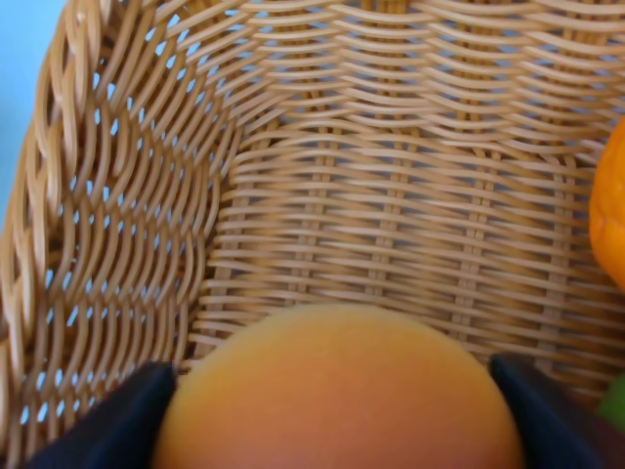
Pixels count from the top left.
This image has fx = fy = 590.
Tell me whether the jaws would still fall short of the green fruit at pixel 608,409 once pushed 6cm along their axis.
no

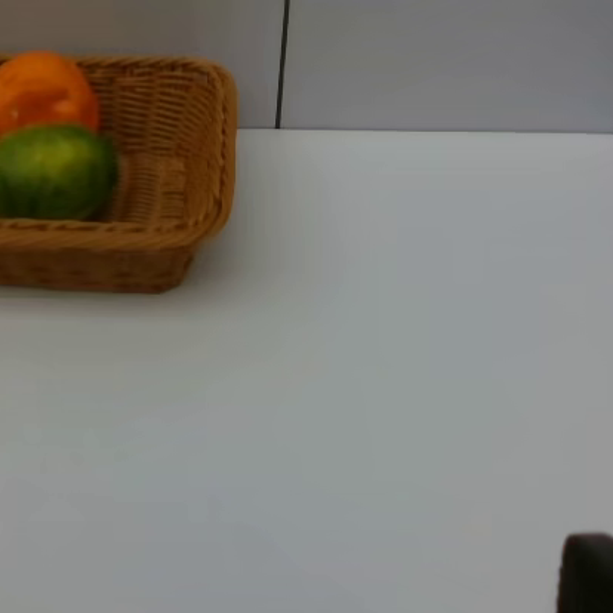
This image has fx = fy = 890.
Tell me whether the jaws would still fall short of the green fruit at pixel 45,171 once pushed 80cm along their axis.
no

